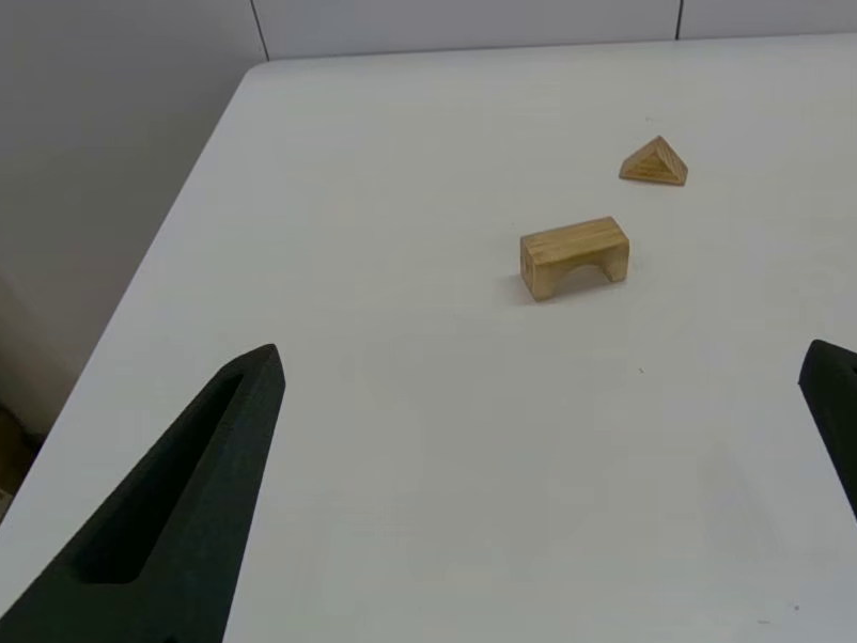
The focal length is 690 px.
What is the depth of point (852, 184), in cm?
49.2
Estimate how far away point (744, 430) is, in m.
0.351
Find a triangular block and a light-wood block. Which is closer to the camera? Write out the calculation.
Triangular block: pixel (655, 167), depth ~ 49.7 cm
Light-wood block: pixel (570, 247), depth ~ 40.9 cm
Compare the depths: 40.9 < 49.7
Closer: light-wood block
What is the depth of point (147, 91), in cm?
70.2
